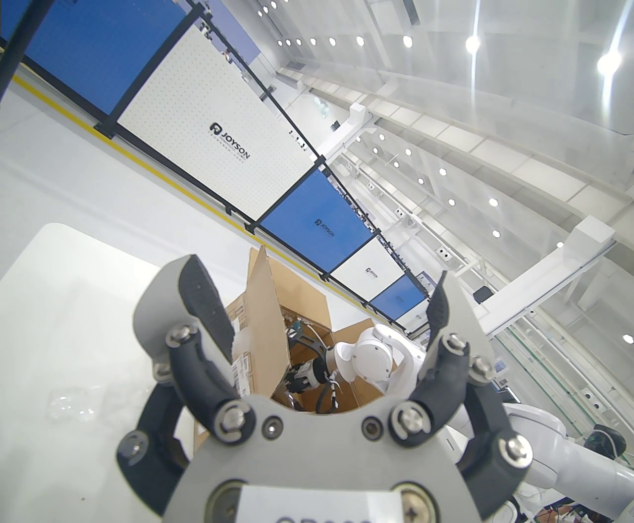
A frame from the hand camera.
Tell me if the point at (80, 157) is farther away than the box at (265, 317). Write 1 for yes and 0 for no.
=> 1
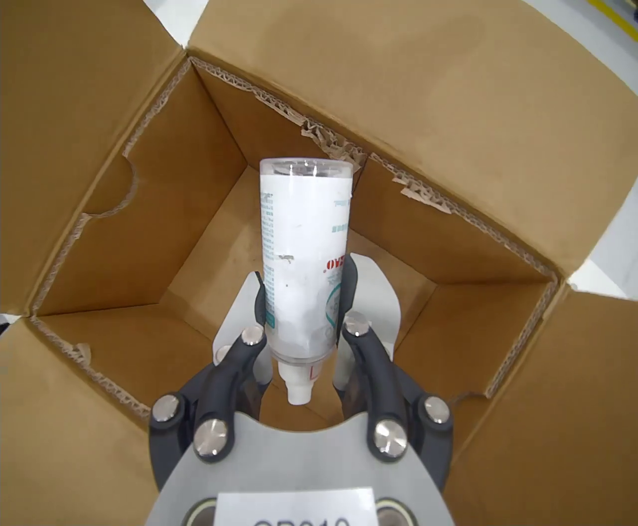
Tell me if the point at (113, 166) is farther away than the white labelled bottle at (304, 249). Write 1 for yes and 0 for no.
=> 1
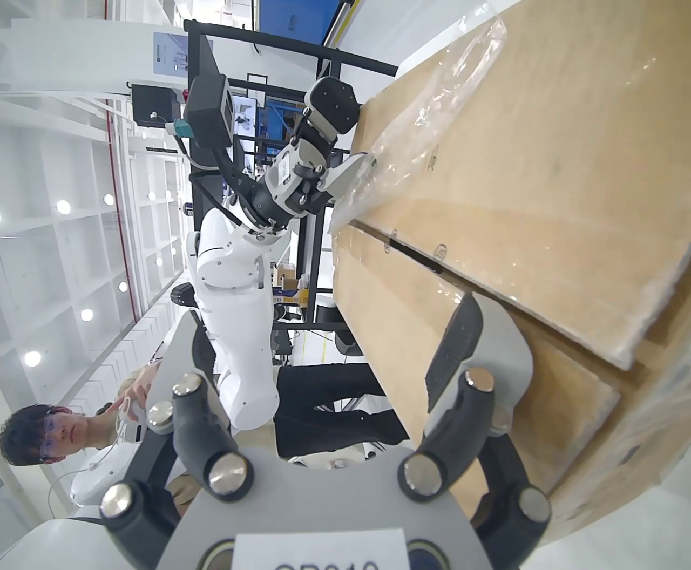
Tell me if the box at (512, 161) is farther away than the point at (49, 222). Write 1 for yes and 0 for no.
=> 0
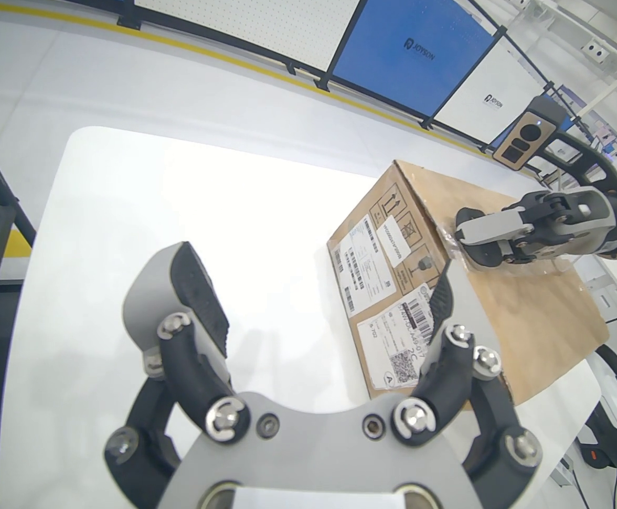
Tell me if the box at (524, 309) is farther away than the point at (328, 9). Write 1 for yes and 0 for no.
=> 0
